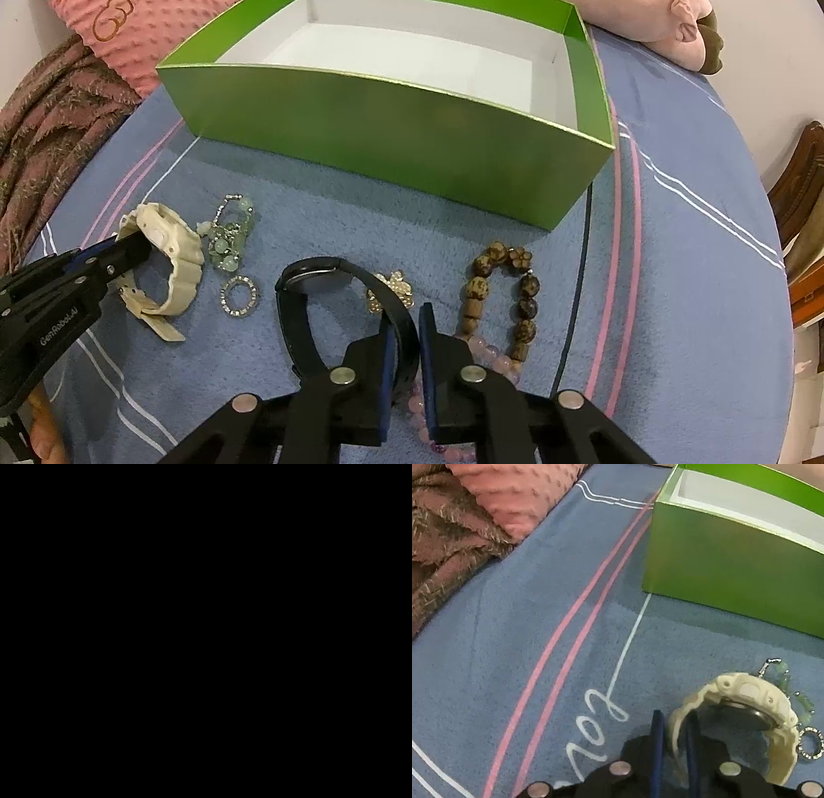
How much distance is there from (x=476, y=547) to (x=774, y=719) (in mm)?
238

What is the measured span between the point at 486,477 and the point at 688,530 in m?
0.178

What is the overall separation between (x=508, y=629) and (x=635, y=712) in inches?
3.89

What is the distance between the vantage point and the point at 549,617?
0.174m

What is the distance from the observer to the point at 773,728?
99 mm

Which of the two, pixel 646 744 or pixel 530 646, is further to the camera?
pixel 530 646

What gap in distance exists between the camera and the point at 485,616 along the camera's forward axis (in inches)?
6.84

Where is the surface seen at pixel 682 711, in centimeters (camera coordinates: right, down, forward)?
(2.7, 3.4, 10.6)

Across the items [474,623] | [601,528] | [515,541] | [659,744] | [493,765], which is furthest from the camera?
[601,528]

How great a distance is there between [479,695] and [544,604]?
0.250ft

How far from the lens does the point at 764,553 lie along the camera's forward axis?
0.445 ft

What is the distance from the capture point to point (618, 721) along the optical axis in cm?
13.1

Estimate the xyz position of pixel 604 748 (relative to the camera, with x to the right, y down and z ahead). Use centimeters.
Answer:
(-0.9, 5.7, 12.1)

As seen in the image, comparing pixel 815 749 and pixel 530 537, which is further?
pixel 530 537

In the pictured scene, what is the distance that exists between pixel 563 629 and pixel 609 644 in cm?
3.2

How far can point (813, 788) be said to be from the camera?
5.0 centimetres

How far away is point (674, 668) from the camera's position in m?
0.152

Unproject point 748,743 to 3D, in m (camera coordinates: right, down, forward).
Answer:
(0.068, 0.061, 0.121)

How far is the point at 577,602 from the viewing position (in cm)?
18.3

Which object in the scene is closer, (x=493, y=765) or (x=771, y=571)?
(x=493, y=765)

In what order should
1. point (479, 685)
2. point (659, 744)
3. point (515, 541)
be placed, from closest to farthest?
point (659, 744)
point (479, 685)
point (515, 541)

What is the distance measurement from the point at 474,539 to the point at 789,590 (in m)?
0.246

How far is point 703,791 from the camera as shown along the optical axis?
0.063 metres
